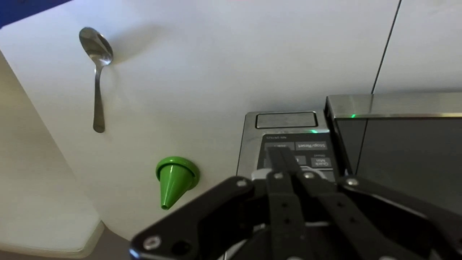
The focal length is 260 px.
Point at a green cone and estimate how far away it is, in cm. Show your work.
Pixel: (175, 180)
Endpoints: (160, 184), (199, 178)
Size in pixels = sqrt((199 - 160)**2 + (184 - 178)**2) = 39 px
True size ~ 6.0 cm
Distance from the camera = focal length * true size / size in pixels = 260 * 6.0 / 39 = 40.0 cm
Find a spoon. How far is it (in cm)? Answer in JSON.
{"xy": [98, 82], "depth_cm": 34.0}
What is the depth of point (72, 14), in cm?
29.1
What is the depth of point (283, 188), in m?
0.116
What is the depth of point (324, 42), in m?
0.277
